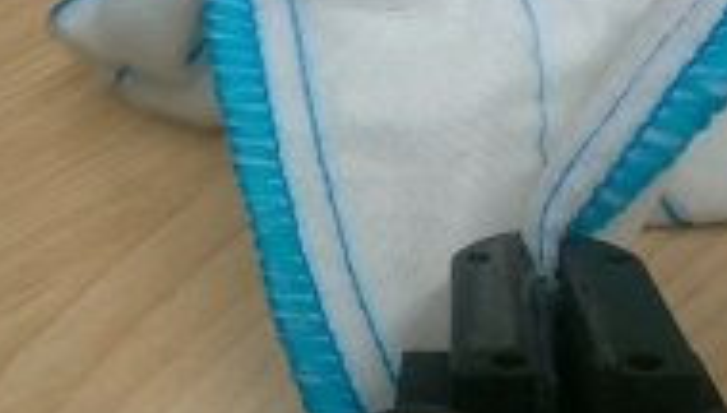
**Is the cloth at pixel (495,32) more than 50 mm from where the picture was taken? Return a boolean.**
True

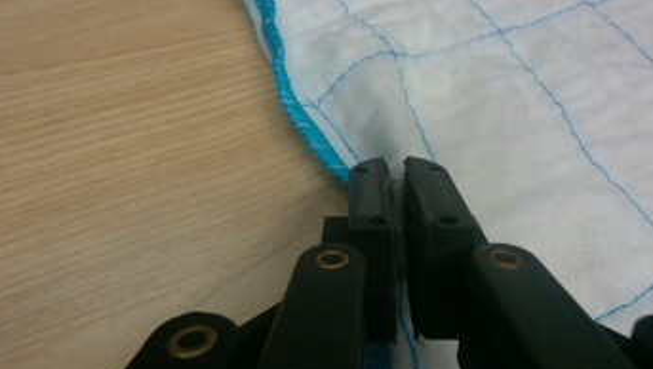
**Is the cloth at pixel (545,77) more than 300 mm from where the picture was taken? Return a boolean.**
False

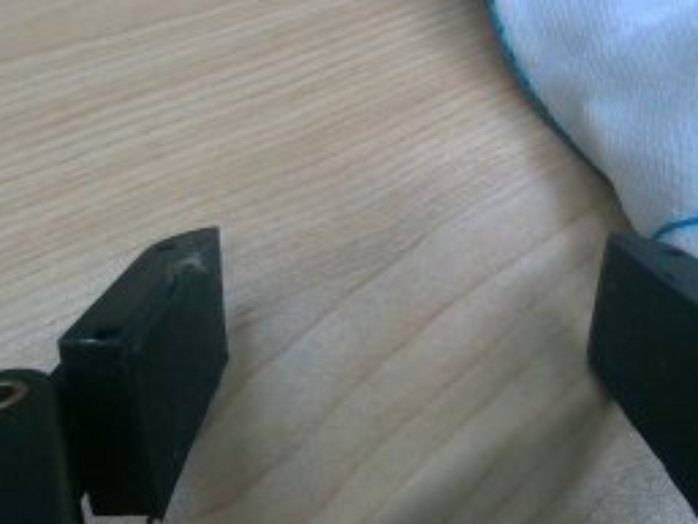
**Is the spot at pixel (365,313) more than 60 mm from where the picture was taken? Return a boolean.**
True

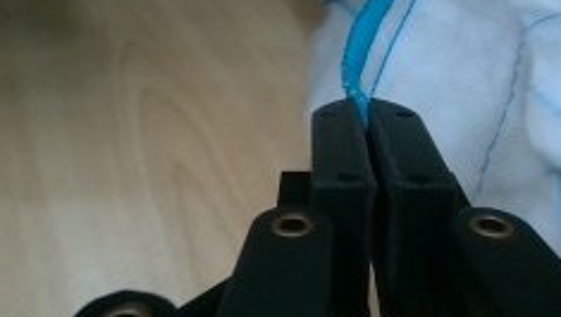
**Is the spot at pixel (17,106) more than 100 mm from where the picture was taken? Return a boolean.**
True

